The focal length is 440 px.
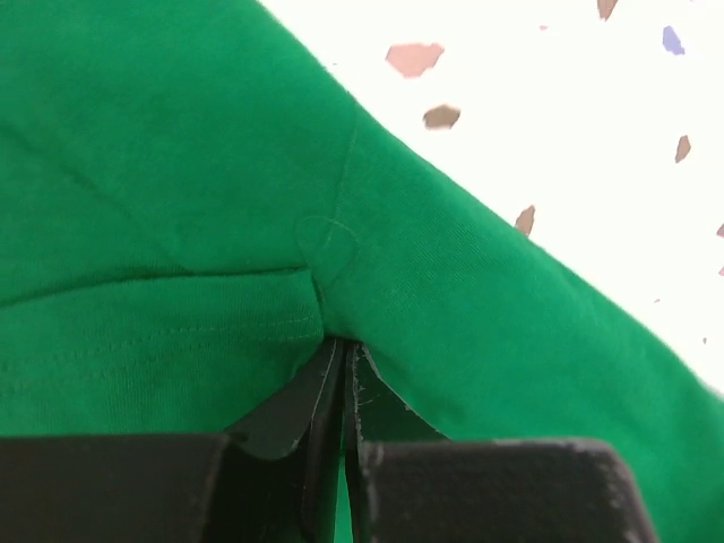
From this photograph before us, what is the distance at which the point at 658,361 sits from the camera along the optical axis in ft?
0.629

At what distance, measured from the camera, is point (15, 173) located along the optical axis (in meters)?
0.106

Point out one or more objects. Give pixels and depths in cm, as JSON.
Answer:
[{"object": "green cloth", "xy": [170, 170], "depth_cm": 11.2}]

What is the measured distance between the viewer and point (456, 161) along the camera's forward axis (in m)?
0.153

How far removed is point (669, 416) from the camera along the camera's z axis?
0.649 ft

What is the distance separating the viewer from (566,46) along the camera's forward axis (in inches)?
6.17

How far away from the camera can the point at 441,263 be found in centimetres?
14.3

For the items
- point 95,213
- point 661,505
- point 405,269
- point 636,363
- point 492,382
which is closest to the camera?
point 95,213

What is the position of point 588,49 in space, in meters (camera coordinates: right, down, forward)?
(0.080, -0.083, 0.160)

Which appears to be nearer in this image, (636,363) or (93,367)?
(93,367)

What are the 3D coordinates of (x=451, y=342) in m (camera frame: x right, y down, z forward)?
(0.028, 0.023, 0.151)

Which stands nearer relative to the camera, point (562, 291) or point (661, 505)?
point (562, 291)

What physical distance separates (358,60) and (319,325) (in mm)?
82

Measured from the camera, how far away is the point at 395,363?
14.8 centimetres

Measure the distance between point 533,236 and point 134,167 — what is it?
0.451 feet

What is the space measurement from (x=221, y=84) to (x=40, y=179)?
0.050 metres

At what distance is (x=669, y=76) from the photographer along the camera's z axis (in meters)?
0.174
